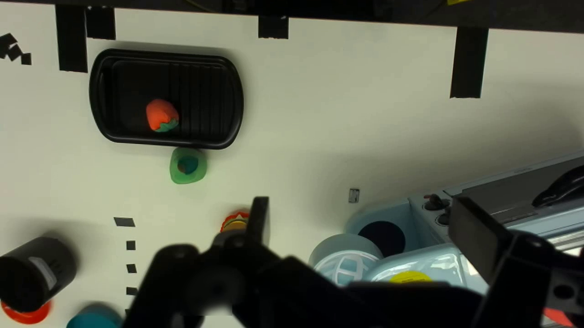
> What would the black plate @ x=209, y=98 measure tip to tip? [mm] Reply in plain English.
Around 262 mm long.
> Do you know how wide the black plate @ x=209, y=98 is? [mm] Reply in plain English.
About 154 mm across.
> Let me know the depth of the black plate @ x=209, y=98. [mm] Reply in plain English.
About 569 mm.
> So how far away from us is the green pear @ x=189, y=166 in this picture? [mm] Reply in plain English.
Its depth is about 534 mm.
